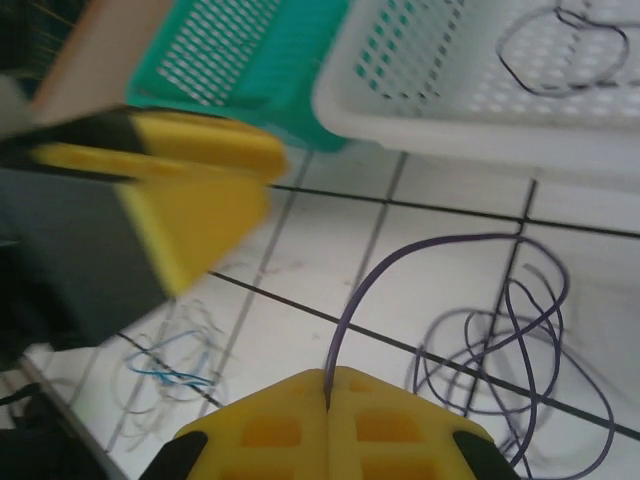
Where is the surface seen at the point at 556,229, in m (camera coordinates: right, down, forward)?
(0.142, -0.009, 0.236)

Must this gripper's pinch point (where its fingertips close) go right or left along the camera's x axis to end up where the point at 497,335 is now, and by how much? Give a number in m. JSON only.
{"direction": "right", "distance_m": 0.103}

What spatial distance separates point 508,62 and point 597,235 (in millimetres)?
147

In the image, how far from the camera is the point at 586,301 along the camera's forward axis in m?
0.214

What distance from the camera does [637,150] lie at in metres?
0.135

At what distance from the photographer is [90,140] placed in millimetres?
155

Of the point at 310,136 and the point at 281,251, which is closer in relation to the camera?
the point at 310,136

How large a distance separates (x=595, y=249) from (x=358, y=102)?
0.160 metres

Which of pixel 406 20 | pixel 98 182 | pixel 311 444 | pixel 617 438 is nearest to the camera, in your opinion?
pixel 311 444

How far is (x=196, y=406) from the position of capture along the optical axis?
341 mm

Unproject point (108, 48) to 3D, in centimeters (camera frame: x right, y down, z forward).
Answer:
(-35.7, -33.1, 66.1)

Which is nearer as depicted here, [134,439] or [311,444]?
[311,444]

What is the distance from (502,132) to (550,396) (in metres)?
0.142

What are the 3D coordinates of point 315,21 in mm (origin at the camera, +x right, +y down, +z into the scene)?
(-5, -255, 449)

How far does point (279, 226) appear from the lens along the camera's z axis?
365 mm

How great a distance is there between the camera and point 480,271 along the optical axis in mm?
252

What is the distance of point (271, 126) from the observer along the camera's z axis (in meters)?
0.274

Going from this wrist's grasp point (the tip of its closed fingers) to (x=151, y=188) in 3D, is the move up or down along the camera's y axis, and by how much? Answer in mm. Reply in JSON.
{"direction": "up", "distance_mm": 48}

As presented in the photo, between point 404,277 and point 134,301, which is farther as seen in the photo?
point 404,277

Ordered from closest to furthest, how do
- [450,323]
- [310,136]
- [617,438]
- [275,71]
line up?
1. [617,438]
2. [450,323]
3. [310,136]
4. [275,71]

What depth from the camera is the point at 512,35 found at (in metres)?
0.297

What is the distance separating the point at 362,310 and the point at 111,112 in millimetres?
201

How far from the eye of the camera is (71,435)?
417 mm

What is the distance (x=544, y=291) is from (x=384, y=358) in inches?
4.20

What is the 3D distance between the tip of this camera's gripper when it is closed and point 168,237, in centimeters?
5.6

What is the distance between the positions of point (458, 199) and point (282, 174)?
0.524ft

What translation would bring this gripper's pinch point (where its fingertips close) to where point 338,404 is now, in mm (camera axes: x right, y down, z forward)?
(1, -5, -21)
